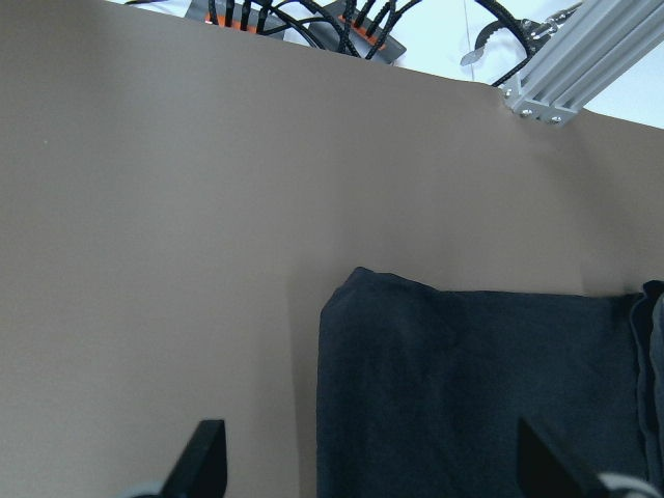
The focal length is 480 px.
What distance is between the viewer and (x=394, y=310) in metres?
0.36

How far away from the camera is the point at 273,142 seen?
398 mm

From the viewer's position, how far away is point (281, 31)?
0.50 meters

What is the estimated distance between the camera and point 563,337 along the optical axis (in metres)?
0.39

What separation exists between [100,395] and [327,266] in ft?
0.57

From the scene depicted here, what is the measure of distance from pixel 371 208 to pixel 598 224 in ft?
0.77

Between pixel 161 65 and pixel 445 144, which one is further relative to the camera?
pixel 445 144

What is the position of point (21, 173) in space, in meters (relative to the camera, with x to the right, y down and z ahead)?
(-0.212, -0.053, 0.328)

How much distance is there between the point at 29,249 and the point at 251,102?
0.666 feet

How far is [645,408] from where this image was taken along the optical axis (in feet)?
1.26

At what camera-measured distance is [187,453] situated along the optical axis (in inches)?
4.67

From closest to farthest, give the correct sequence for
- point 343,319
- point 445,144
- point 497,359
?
point 343,319
point 497,359
point 445,144

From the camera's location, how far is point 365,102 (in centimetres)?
44.4

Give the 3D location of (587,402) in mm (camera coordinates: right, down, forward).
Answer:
(198, 117, 373)

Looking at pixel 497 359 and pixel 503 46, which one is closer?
pixel 497 359

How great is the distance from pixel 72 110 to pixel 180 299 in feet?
0.55

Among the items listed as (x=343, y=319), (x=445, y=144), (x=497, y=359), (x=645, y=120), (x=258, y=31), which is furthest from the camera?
(x=645, y=120)

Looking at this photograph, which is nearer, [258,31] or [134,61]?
[134,61]

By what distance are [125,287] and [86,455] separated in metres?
0.10

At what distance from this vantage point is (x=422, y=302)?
368 mm

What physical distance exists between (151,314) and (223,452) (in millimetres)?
199

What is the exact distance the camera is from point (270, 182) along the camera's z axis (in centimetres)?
38.1

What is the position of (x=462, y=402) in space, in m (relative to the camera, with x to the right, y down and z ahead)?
(0.093, 0.108, 0.345)
